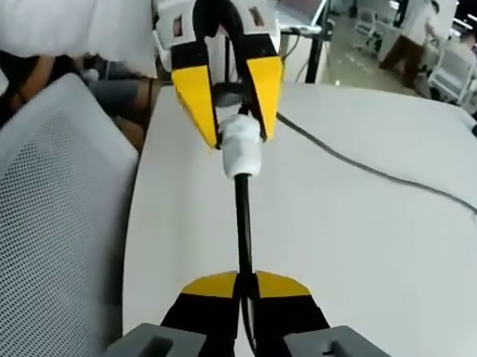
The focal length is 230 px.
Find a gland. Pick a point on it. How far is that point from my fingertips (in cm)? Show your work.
Where the fingertips would meet: at (243, 266), depth ≈ 12.5 cm
Gland: at (239, 151), depth ≈ 11.2 cm
Ahead = object depth - fingertip depth = 11.2 - 12.5 = -1.3 cm
Right of the fingertips ≈ -0.3 cm
Down from the fingertips ≈ -6.7 cm
Straight-line distance = √(ahead² + right² + down²) = √((-1.3)² + (-0.3)² + (-6.7)²) = 6.8 cm
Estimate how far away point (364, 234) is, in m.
0.248
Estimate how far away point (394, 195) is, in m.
0.294
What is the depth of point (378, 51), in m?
3.157
